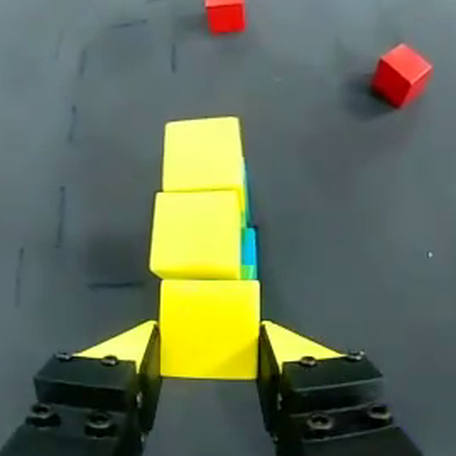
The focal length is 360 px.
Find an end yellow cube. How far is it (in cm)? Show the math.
Location: (203, 149)
Edge pixels: (162, 165), (242, 165)
Size in the image = 242 - 162 = 80 px
Real size ≈ 3.1 cm
Distance = focal length * real size / size in the image = 360 * 3.1 / 80 = 13.9 cm
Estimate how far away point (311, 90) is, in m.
0.249
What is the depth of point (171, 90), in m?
0.264
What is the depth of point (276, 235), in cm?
21.1
